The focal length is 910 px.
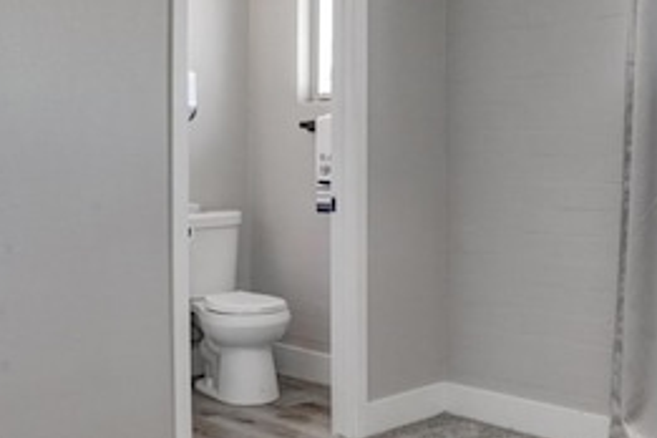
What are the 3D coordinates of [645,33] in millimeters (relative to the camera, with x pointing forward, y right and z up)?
(2911, 1060, 619)

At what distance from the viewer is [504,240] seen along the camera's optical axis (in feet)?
12.1

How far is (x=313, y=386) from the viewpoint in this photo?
4.69 m

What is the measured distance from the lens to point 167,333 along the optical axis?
314 centimetres

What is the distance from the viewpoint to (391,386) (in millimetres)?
3778

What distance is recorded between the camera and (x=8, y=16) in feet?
9.13

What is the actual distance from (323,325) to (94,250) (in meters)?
2.00

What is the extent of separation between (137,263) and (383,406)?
4.00ft

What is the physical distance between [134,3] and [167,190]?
0.61 meters

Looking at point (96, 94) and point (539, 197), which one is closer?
point (96, 94)

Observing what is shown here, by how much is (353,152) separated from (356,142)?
41mm

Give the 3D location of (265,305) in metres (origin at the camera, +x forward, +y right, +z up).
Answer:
(4.30, -0.27, -0.39)

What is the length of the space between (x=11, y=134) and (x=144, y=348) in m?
0.79

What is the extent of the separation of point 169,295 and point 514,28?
165 centimetres

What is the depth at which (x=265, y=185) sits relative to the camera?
5.18 m

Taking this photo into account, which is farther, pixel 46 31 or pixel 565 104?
pixel 565 104

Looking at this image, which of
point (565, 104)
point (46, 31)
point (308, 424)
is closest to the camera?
point (46, 31)

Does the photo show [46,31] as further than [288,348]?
No

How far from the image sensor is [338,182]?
369 cm

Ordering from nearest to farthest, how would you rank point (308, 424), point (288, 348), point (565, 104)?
point (565, 104) < point (308, 424) < point (288, 348)

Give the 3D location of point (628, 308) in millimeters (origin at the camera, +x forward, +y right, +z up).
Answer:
(2983, 1004, -303)

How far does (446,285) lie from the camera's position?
3.94m

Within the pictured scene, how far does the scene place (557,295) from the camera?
3463mm
